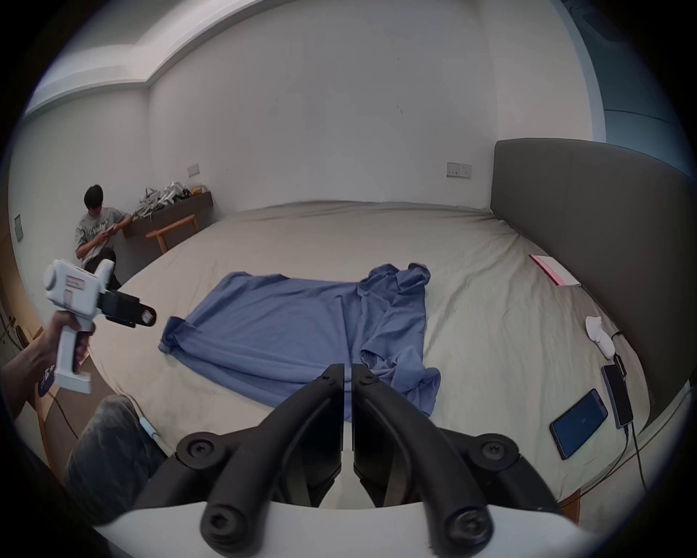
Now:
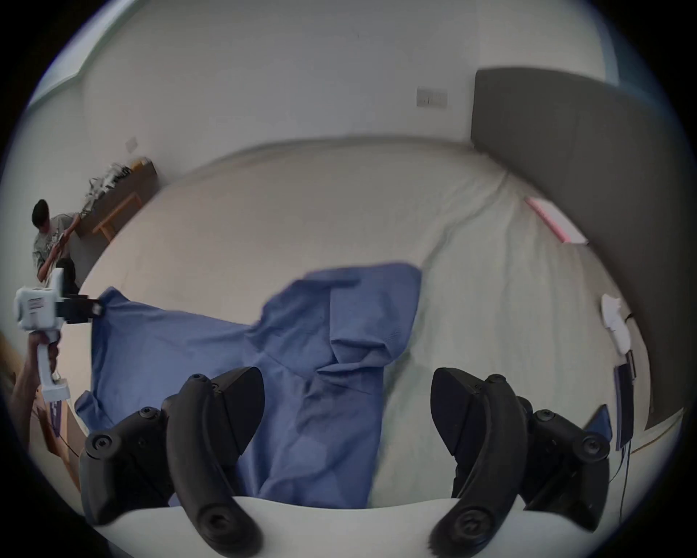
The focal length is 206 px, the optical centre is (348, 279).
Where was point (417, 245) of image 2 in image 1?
[445, 287]
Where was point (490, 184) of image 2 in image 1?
[503, 245]
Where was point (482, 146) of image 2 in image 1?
[500, 213]
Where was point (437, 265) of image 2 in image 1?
[459, 299]
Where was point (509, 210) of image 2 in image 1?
[515, 264]
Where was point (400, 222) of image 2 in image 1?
[436, 272]
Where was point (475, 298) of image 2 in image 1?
[485, 317]
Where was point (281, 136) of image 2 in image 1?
[332, 195]
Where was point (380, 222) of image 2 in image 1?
hidden
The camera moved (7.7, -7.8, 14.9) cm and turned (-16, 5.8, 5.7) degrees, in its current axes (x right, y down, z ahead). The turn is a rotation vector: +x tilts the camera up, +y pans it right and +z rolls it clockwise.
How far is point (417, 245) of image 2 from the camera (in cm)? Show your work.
Match in image 1: (445, 287)
Lens distortion: too large to triangulate
Estimated depth ~ 30.9 cm
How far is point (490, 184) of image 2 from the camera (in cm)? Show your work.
Match in image 1: (503, 245)
Lens distortion: too large to triangulate
Estimated depth ~ 45.7 cm
